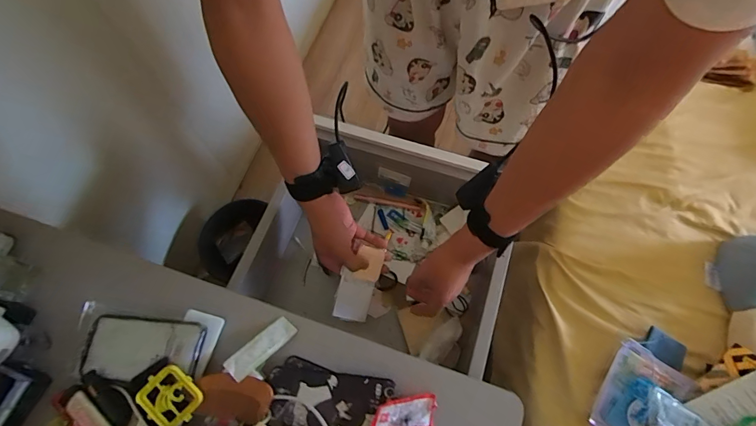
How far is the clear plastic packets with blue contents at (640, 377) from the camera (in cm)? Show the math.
Edge pixels: (639, 343), (592, 425)
Physical size ≈ 14.3 cm
Apparent size = sqrt((639 - 592)^2 + (425 - 343)^2) = 95 px
Focal length ≈ 390 px
Distance from the camera = focal length * physical size / apparent size = 390 * 14.3 / 95 = 58.7 cm
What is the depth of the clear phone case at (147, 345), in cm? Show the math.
Edge pixels: (85, 344), (200, 354)
Physical size ≈ 14.3 cm
Apparent size = sqrt((200 - 85)^2 + (354 - 344)^2) = 115 px
Distance from the camera = focal length * physical size / apparent size = 390 * 14.3 / 115 = 48.5 cm
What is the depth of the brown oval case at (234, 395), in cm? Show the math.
Edge pixels: (196, 384), (273, 394)
Physical size ≈ 9.1 cm
Apparent size = sqrt((273 - 196)^2 + (394 - 384)^2) = 78 px
Distance from the camera = focal length * physical size / apparent size = 390 * 9.1 / 78 = 45.5 cm
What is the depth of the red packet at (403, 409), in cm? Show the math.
Edge pixels: (377, 409), (436, 409)
Physical size ≈ 6.8 cm
Apparent size = 436 - 377 = 59 px
Distance from the camera = focal length * physical size / apparent size = 390 * 6.8 / 59 = 44.9 cm
